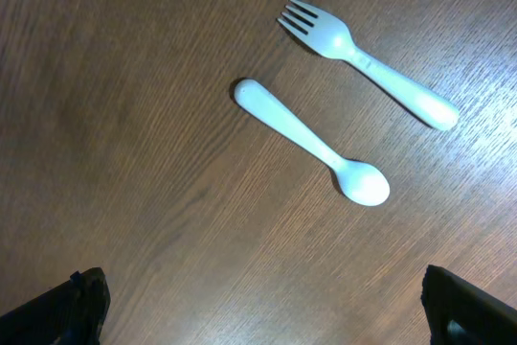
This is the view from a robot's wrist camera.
Prompt: Looking down the gripper's axis, how far ahead of the tips is the fork?
Options: 2.2 inches | 6.7 inches | 3.9 inches | 11.6 inches
Response: 6.7 inches

Prompt: The gripper needs to line up with the white utensil located at column 363, row 183; what side-to-side move does that take?
Options: left 3.4 inches | right 3.4 inches
Response: right 3.4 inches

Prompt: Alignment to the fork, two components please: lateral and vertical.
Options: left 1.7 inches and down 2.8 inches | right 1.7 inches and down 2.8 inches | right 1.7 inches and up 2.8 inches | left 1.7 inches and up 2.8 inches
Response: right 1.7 inches and up 2.8 inches

Prompt: The white utensil located at column 363, row 183: still ahead of the fingertips after they advance 10 inches in the direction they face?
Options: Yes | No
Response: No

